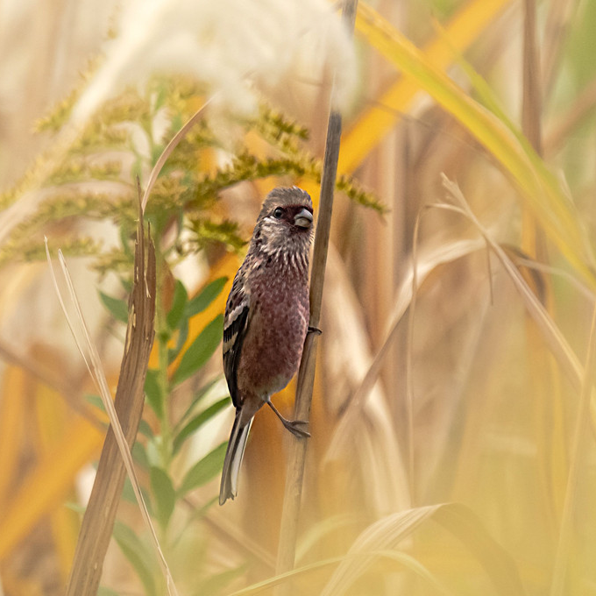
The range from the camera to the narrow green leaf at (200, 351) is 39 cm.
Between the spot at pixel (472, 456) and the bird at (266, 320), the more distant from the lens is the spot at pixel (472, 456).
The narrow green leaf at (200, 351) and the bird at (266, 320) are 5 cm apart.
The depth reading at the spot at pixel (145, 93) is 36 cm.
